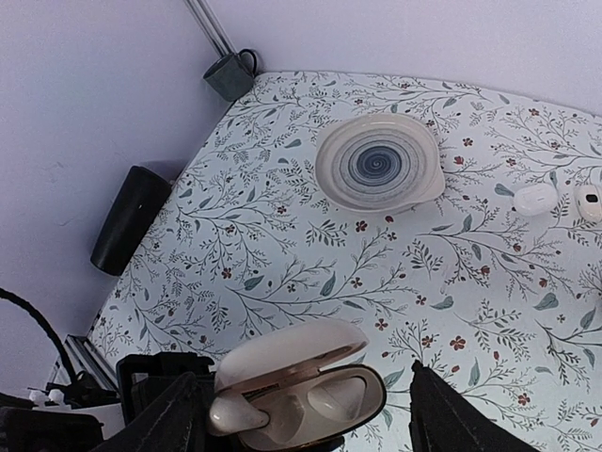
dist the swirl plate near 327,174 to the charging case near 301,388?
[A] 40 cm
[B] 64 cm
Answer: A
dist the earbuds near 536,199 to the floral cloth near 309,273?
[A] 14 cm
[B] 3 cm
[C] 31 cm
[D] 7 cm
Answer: C
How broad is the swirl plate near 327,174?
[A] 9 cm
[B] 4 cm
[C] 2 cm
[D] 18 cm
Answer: D
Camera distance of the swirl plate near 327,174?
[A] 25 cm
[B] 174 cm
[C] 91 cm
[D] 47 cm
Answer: D
